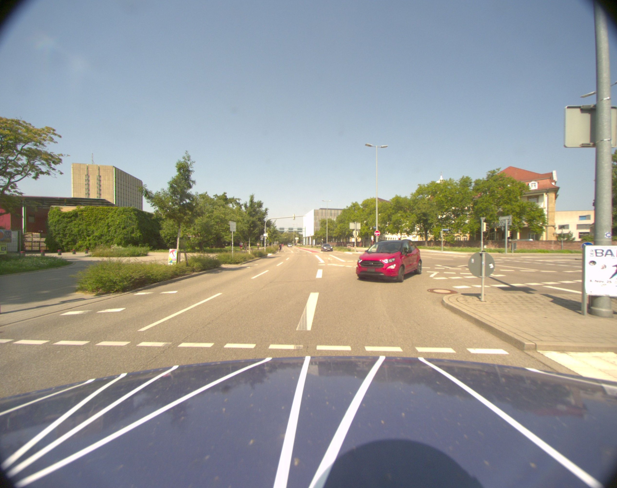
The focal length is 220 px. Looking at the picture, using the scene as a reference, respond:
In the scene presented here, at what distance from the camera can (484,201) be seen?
49342 millimetres

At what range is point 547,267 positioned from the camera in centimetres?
1254

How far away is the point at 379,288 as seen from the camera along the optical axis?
7.88m

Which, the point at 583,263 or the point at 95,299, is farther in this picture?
the point at 95,299

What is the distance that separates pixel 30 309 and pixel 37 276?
640cm

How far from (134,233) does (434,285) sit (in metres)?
34.1

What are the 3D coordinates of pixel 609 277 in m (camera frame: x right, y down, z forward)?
(5.14, 0.58, 3.77)

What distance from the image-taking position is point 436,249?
3788 centimetres

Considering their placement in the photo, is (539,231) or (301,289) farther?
(539,231)

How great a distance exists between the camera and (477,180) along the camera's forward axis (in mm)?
54900

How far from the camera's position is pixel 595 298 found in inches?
151

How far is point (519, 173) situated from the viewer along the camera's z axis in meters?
61.6

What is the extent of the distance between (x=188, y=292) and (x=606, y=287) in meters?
10.4

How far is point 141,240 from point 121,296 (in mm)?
27672

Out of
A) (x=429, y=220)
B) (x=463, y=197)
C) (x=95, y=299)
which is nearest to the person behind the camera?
(x=95, y=299)

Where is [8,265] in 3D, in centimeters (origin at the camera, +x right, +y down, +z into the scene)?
(-1457, 105, 1062)

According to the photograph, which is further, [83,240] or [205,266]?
[83,240]

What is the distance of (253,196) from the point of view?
23.0 meters

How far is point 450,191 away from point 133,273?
212 feet

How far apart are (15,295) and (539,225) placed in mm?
81589

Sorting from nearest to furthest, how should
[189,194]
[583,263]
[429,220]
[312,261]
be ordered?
[583,263]
[189,194]
[312,261]
[429,220]

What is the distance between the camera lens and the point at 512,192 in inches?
1888

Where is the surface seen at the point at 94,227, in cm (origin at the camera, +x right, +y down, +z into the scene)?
(-2699, -201, 2762)
